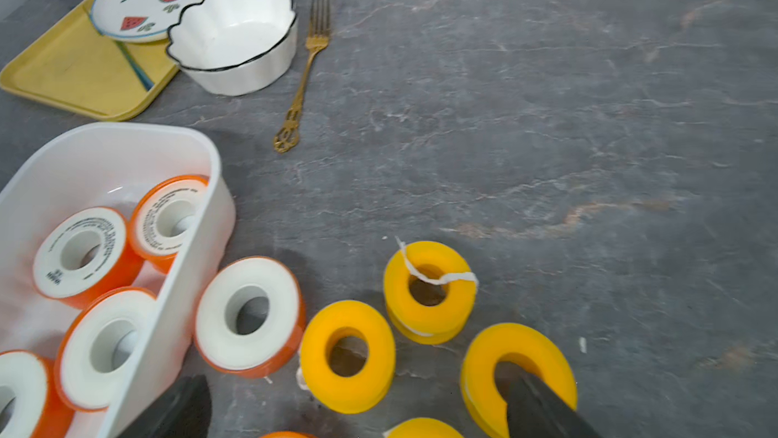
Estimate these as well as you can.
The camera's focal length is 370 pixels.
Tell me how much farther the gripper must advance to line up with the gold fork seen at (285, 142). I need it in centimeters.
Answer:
26.4
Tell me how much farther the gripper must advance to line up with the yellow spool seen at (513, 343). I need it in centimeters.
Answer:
9.3
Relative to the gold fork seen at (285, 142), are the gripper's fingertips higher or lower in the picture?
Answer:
lower
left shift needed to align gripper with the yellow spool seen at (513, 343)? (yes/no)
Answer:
no
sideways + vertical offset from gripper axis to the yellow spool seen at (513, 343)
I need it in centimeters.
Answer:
9.1 to the right and 8.8 down
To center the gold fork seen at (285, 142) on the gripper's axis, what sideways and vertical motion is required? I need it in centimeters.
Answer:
7.0 to the left and 3.7 down
